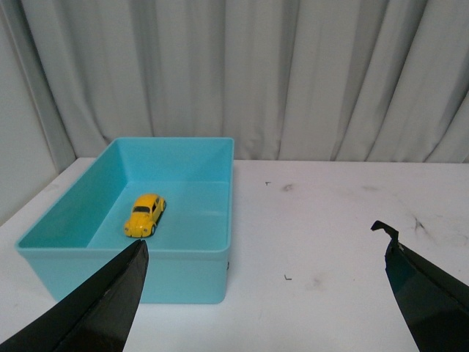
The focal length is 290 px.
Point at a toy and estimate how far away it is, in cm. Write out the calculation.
Pixel: (149, 207)
Opposite edges: (135, 237), (155, 194)
Size in the image = sqrt((155 - 135)^2 + (237 - 194)^2) = 47 px
True size: about 7.7 cm
Distance = focal length * true size / size in the image = 290 * 7.7 / 47 = 47.5 cm
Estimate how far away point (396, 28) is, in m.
0.533
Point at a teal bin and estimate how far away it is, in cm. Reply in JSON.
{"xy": [78, 235], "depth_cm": 43.1}
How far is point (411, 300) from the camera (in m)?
0.087
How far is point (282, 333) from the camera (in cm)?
34.2
